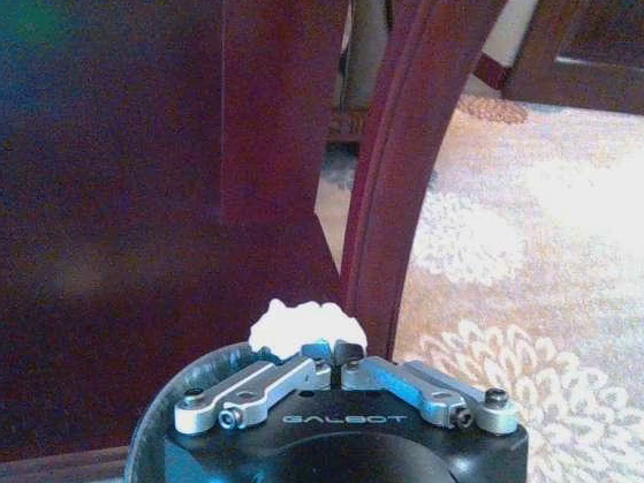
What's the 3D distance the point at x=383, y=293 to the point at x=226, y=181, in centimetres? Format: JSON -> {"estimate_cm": 39.8}
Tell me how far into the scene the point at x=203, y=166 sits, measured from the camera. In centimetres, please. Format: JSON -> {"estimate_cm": 74.3}
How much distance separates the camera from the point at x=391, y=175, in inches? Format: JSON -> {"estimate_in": 16.5}
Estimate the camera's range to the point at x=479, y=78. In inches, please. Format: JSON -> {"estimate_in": 74.7}
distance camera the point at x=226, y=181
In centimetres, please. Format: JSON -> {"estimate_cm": 77.6}
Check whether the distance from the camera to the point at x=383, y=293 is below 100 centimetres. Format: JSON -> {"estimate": true}
